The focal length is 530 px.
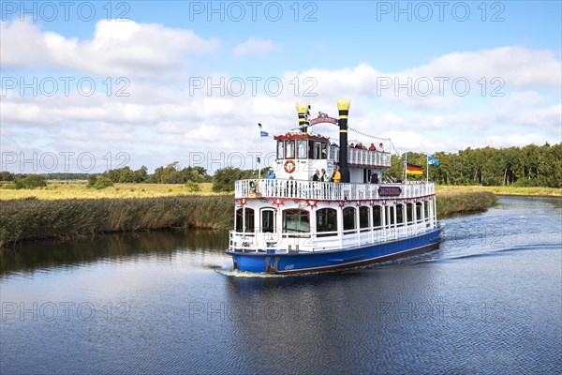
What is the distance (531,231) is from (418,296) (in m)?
23.8

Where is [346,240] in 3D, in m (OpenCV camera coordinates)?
(2.87, 2.33, 23.41)

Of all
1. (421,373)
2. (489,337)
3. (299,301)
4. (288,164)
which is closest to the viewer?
(421,373)

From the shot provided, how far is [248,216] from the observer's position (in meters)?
22.7

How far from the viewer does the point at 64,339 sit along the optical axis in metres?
14.9

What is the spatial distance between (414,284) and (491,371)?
889 centimetres

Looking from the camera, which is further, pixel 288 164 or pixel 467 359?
pixel 288 164

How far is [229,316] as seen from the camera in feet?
56.0

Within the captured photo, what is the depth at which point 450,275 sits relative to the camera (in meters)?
23.8

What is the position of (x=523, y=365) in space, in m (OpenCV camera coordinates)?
(5.98, 4.38, 13.12)

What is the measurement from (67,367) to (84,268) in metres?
12.8

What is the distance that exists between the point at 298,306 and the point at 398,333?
3.86 m

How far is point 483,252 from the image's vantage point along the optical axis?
2984 centimetres

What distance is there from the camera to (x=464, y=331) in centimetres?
1559

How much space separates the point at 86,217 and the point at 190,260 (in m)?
12.5

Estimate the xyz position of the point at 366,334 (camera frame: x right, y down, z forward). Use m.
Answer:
(2.46, 4.21, 15.25)

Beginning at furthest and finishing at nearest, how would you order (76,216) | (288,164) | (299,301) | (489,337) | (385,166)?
(76,216) > (385,166) > (288,164) > (299,301) > (489,337)

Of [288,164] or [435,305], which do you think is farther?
[288,164]

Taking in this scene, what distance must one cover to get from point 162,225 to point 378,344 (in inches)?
1164

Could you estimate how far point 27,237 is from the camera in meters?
32.5

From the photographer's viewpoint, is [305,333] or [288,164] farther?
[288,164]

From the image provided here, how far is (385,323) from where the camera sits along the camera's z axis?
1617cm

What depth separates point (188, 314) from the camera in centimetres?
1731
